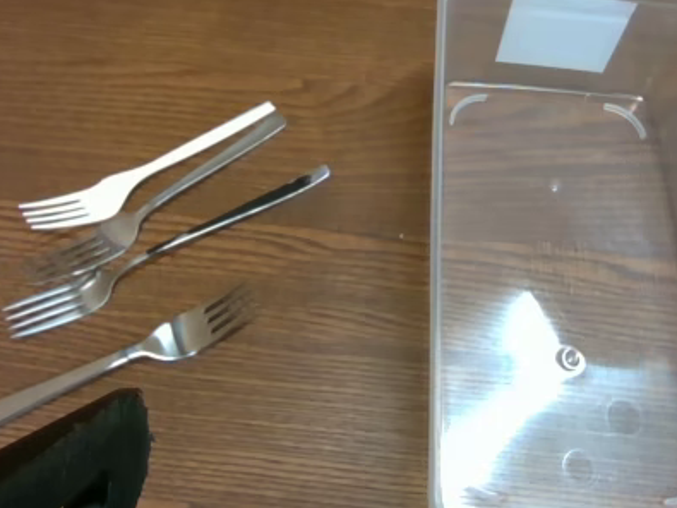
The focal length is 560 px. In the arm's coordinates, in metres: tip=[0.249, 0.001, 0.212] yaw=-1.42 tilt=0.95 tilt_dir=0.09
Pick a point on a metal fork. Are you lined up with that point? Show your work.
Metal fork: pixel (197, 330)
Spot straight below the gripper: (381, 486)
Gap right in the picture ≈ -0.107 m
Gap up in the picture ≈ 0.079 m
Picture right, in the arm's axes = (cos(yaw), sin(yaw)) = (cos(-1.42), sin(-1.42)) = (0.150, -0.989)
Picture up, in the arm's axes = (-sin(yaw), cos(yaw)) = (0.989, 0.150)
Move = gap right × picture right + gap up × picture up = -0.107 × (0.150, -0.989) + 0.079 × (0.989, 0.150) = (0.062, 0.118) m
New position = tip + move = (0.249, 0.001) + (0.062, 0.118) = (0.311, 0.119) m
Distance to move = √(0.062² + 0.118²) = 0.133 m
Lined up (within 0.02 m)? 0.133 ≥ 0.02, so no
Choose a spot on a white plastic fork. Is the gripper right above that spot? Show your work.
White plastic fork: pixel (89, 205)
Spot straight below the gripper: (381, 486)
Gap right in the picture ≈ -0.189 m
Gap up in the picture ≈ 0.155 m
Picture right, in the arm's axes = (cos(yaw), sin(yaw)) = (cos(-1.42), sin(-1.42)) = (0.150, -0.989)
Picture up, in the arm's axes = (-sin(yaw), cos(yaw)) = (0.989, 0.150)
Move = gap right × picture right + gap up × picture up = -0.189 × (0.150, -0.989) + 0.155 × (0.989, 0.150) = (0.125, 0.210) m
New position = tip + move = (0.249, 0.001) + (0.125, 0.210) = (0.374, 0.211) m
Distance to move = √(0.125² + 0.210²) = 0.244 m
Lined up (within 0.02 m)? 0.244 ≥ 0.02, so no
